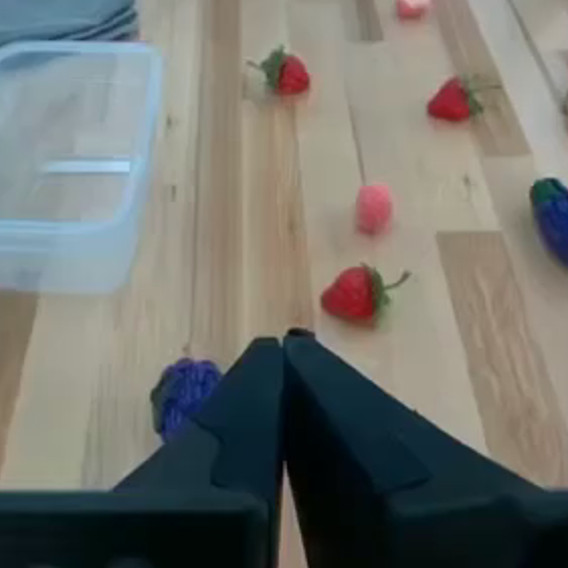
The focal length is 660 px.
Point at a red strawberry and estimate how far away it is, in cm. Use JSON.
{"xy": [356, 296], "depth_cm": 38.9}
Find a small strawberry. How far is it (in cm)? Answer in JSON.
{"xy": [284, 69], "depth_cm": 53.5}
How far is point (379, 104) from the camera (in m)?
0.537
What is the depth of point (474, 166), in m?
0.489
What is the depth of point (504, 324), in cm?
40.1
